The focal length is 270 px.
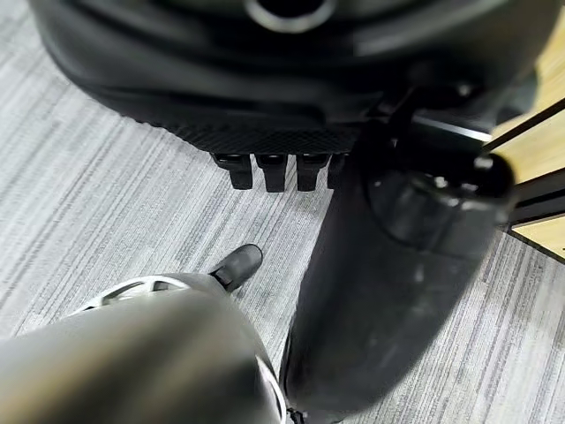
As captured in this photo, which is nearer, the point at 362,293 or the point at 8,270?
the point at 362,293

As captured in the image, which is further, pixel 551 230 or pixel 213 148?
pixel 551 230

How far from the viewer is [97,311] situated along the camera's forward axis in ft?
0.299

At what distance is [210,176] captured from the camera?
2.030ft

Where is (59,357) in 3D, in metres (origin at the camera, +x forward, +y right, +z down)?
(0.067, -0.060, 0.034)

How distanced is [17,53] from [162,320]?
93.9 cm

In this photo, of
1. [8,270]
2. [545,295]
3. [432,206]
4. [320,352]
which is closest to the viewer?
[432,206]

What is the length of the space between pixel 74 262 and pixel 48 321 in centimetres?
12.5

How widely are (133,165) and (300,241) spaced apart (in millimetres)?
416

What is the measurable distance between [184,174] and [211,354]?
22.89 inches

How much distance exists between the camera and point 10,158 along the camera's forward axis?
0.585 m

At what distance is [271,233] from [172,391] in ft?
1.759

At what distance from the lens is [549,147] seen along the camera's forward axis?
390 millimetres

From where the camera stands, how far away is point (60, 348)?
0.070 metres

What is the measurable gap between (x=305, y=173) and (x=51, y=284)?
678mm

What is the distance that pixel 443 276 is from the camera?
4.9cm

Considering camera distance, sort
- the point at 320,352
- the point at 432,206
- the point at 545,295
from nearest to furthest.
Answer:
the point at 432,206, the point at 320,352, the point at 545,295

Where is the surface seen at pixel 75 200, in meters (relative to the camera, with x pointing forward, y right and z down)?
(0.582, -0.481, -0.051)

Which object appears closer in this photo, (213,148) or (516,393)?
(213,148)

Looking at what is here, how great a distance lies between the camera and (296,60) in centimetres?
4.3

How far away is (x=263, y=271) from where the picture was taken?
592 mm

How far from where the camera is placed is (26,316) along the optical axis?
537 millimetres

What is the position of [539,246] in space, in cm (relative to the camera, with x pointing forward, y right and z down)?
(68.3, 62.1, 6.0)
